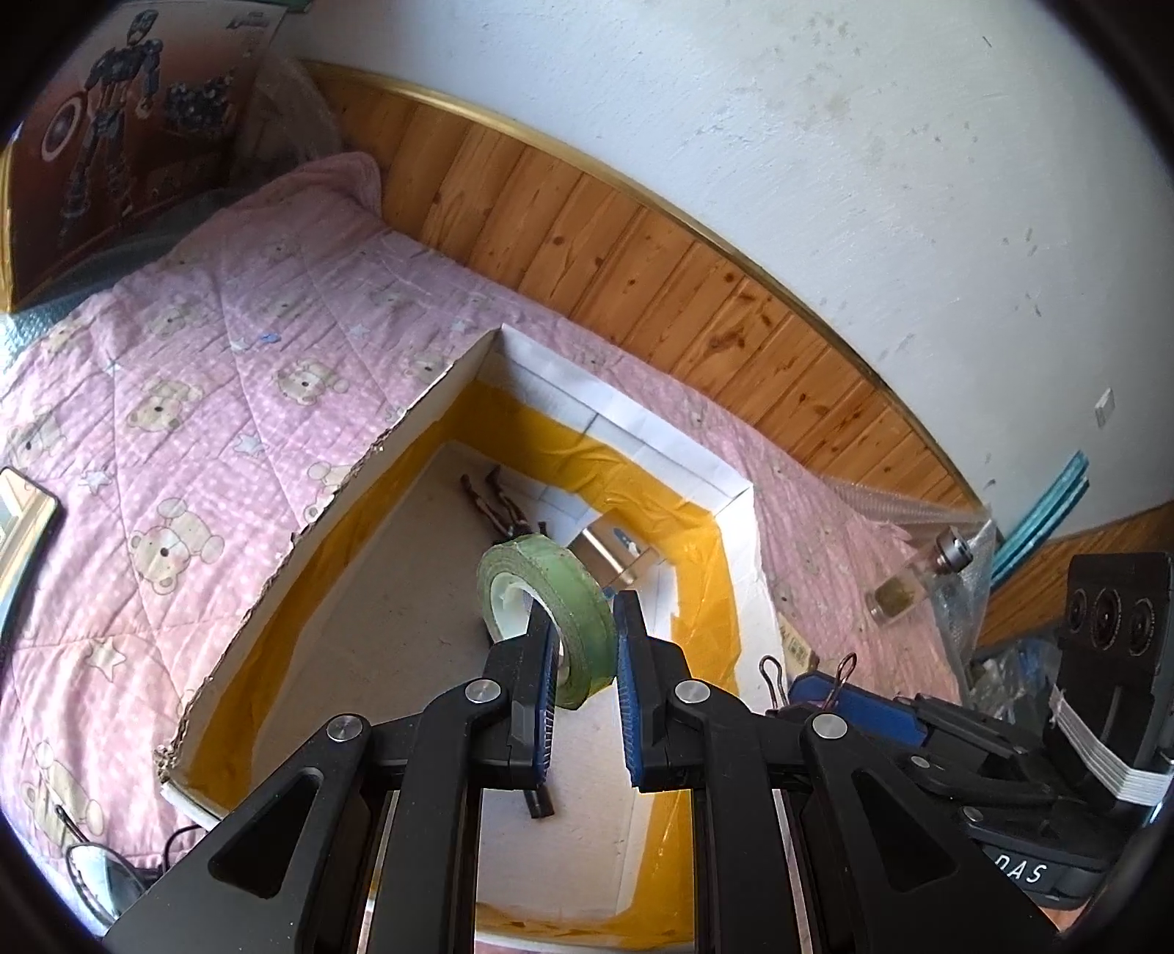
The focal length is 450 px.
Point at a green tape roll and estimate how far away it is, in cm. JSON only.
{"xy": [532, 564], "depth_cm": 10.6}
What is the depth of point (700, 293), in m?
0.614
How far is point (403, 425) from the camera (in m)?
0.192
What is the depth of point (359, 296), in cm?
43.4
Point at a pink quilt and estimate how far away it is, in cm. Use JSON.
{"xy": [193, 415], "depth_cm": 24.0}
